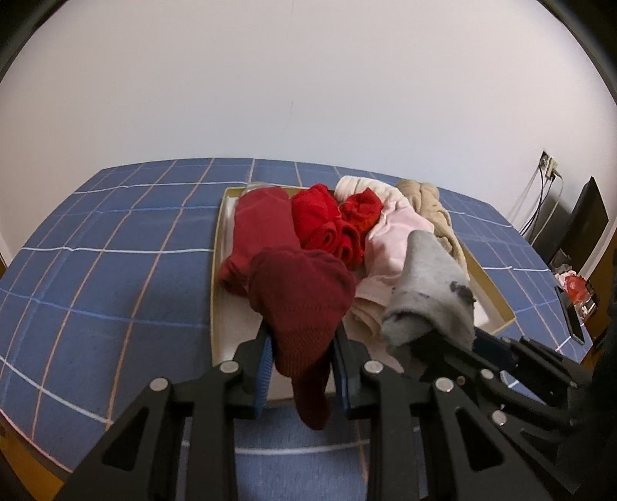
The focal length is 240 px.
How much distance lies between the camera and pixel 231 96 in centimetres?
35.8

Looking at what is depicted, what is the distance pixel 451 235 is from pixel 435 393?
0.23m

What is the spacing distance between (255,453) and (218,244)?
191mm

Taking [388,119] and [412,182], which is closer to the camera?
[412,182]

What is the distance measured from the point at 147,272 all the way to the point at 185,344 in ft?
0.32

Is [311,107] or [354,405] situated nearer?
[354,405]

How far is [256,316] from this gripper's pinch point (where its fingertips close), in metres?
0.07

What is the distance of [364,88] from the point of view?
14.54 inches

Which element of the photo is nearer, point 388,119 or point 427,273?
point 427,273

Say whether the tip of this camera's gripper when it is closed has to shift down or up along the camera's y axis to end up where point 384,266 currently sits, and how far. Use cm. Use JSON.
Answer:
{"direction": "up", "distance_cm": 3.3}

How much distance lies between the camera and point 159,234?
0.818 ft

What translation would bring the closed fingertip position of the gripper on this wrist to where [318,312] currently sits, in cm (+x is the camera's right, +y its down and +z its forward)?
(0.7, -1.5, -3.5)

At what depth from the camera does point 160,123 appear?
14.17 inches

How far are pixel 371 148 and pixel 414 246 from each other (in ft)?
1.42

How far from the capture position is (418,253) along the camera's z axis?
0.408ft

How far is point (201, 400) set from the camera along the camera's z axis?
5.8cm

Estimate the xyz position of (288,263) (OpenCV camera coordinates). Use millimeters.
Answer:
(-6, 0, 97)

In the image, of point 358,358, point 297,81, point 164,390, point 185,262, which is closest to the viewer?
point 164,390

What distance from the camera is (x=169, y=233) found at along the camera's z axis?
0.828 feet

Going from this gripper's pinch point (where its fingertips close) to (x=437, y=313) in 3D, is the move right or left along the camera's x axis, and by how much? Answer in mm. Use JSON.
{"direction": "right", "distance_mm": 63}

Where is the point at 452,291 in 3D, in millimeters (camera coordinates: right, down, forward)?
(78, 15, 104)

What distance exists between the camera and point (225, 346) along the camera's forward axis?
0.528 feet

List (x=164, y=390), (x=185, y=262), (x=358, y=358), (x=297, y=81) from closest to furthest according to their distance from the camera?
(x=164, y=390) < (x=358, y=358) < (x=185, y=262) < (x=297, y=81)

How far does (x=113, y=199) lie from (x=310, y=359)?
41.8 centimetres

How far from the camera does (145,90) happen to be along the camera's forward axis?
0.972ft

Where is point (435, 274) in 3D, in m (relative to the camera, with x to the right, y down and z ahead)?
(0.070, 0.006, 0.112)

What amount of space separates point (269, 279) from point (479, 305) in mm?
276
